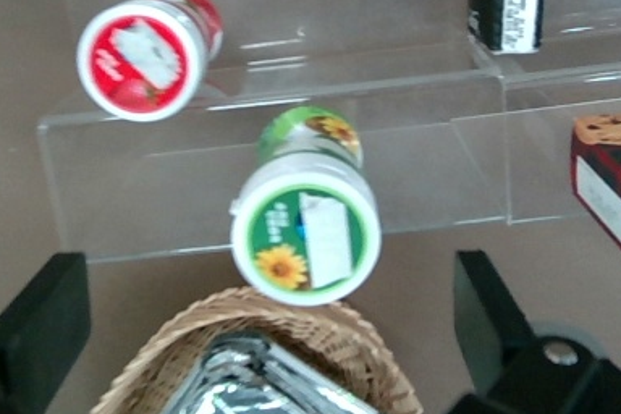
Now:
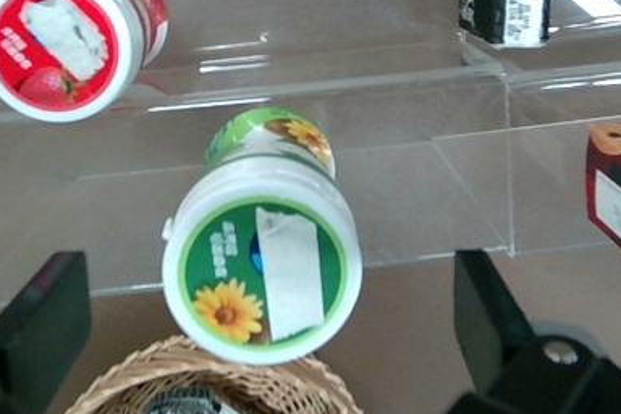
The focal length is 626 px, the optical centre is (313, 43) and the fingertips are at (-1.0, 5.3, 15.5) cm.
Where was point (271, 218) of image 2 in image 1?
[312, 200]
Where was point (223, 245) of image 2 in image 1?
[276, 219]
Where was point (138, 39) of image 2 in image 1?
[203, 54]
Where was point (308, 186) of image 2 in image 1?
[338, 176]
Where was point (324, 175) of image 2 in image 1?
[351, 165]
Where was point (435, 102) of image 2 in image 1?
[444, 100]
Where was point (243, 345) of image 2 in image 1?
[292, 291]
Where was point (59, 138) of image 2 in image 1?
[141, 130]
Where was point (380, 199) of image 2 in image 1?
[399, 178]
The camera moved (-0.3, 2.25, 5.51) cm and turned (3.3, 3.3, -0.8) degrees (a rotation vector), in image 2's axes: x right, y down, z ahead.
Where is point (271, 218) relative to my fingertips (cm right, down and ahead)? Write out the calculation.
In image 1: (312, 200)
Lens distortion: small
Corrected for the turn = (312, 200) rotated by (-3.3, -3.3, 0.8) degrees = (273, 239)
Shift in y = 239 - 218 = 21 px
Pixels from centre = 239 - 43 = 196 px
Depth = (focal length × move down - pixels from centre × move ahead) / shift = (626 × 2.25 - 196 × 5.51) / 21 = (1408.5 - 1079.96) / 21 = 328.54 / 21 = 15.6 cm
Right of the camera = (x - centre x) × depth / focal length = (271 - 313) × 15.6 / 626 = -1.0 cm
Down from the camera = (y - centre y) × depth / focal length = (218 - 43) × 15.6 / 626 = 4.4 cm
From the fingertips = (right, down, depth) - fingertips = (-1.0, 4.4, 15.6) - (-1.0, 5.3, 15.5) = (0.0, -0.9, 0.1) cm
Between the fingers? yes
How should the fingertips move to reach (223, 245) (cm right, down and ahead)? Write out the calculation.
In image 1: (276, 219)
Lens distortion: small
Corrected for the turn = (276, 219) rotated by (-3.3, -3.3, 0.8) degrees = (236, 259)
Shift in y = 259 - 245 = 14 px
Pixels from centre = 259 - 43 = 216 px
Depth = (focal length × move down - pixels from centre × move ahead) / shift = (626 × 2.25 - 216 × 5.51) / 14 = (1408.5 - 1190.16) / 14 = 218.34 / 14 = 15.6 cm
Right of the camera = (x - centre x) × depth / focal length = (223 - 313) × 15.6 / 626 = -2.2 cm
Down from the camera = (y - centre y) × depth / focal length = (245 - 43) × 15.6 / 626 = 5.0 cm
From the fingertips = (right, down, depth) - fingertips = (-2.2, 5.0, 15.6) - (-1.0, 5.3, 15.5) = (-1.2, -0.3, 0.1) cm
Between the fingers? yes
